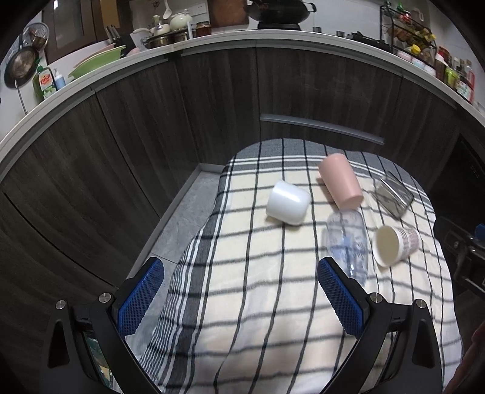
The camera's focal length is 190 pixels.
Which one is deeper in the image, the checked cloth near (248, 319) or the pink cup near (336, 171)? Of the pink cup near (336, 171) and the checked cloth near (248, 319), the one with the larger depth is the pink cup.
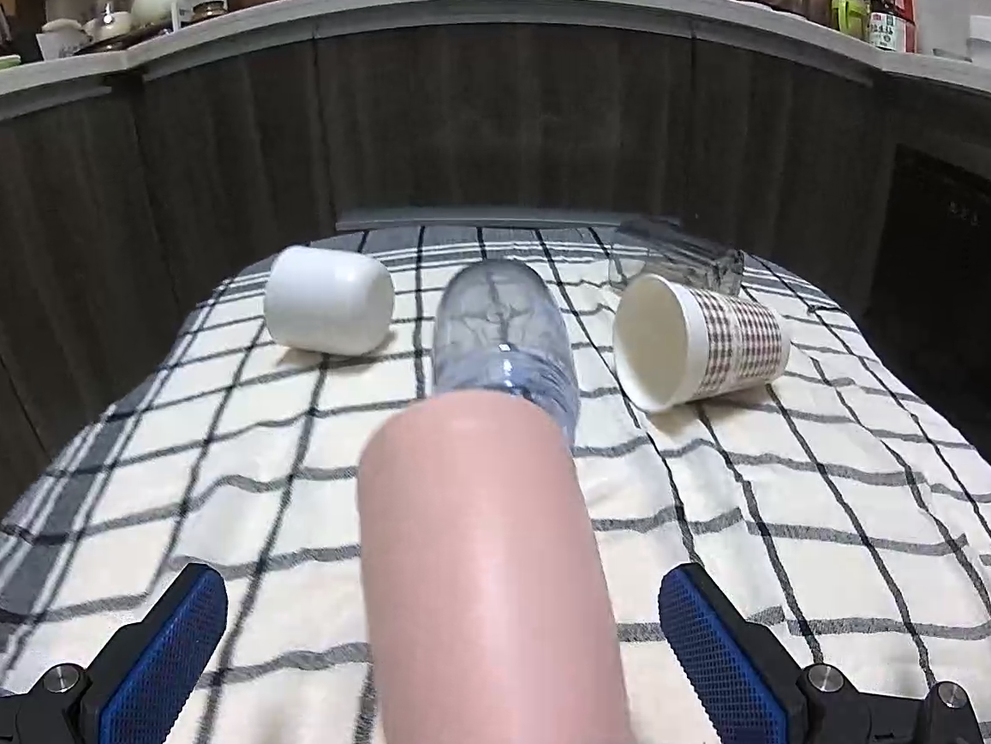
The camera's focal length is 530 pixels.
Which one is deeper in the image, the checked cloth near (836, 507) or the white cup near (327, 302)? Of the white cup near (327, 302) and the checked cloth near (836, 507), the one with the larger depth is the white cup.
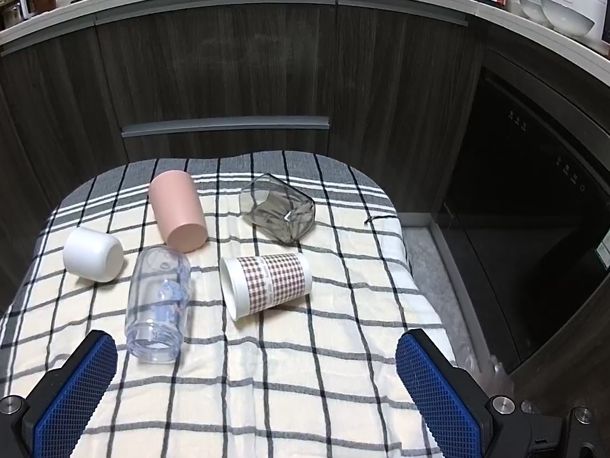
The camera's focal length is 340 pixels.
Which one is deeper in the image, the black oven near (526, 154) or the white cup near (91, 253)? Of the white cup near (91, 253) and the black oven near (526, 154), the one with the larger depth is the black oven.
